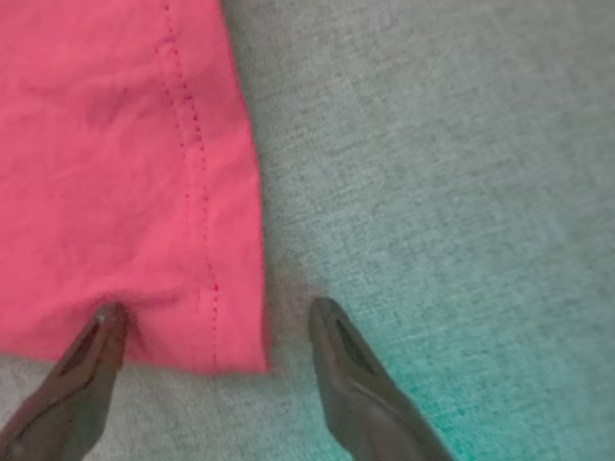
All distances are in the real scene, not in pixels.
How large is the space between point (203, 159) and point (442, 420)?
0.252 feet

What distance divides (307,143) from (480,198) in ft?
0.125

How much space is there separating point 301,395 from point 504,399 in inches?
1.59

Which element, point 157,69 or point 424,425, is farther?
point 157,69

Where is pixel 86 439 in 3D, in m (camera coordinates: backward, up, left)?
(-0.073, -0.038, 0.039)

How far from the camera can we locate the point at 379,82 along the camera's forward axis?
0.112 meters

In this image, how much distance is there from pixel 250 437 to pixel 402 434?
37mm

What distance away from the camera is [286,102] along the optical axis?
0.364 feet

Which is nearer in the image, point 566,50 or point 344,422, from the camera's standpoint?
point 344,422

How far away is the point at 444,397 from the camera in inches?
3.85

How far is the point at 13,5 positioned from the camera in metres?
0.113

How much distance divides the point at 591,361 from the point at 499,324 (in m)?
0.018

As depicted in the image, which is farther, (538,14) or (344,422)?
(538,14)

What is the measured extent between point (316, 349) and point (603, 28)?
0.093 m

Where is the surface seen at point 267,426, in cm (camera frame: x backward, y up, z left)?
(-9.5, -4.2, 0.8)

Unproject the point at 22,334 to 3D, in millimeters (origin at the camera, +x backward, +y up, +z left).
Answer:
(-95, -24, 67)

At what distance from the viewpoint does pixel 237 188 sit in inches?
4.11

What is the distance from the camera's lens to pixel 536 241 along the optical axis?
0.103m

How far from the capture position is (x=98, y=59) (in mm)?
108

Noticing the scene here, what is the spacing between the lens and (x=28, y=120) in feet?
0.353

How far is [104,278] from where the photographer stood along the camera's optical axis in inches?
3.92
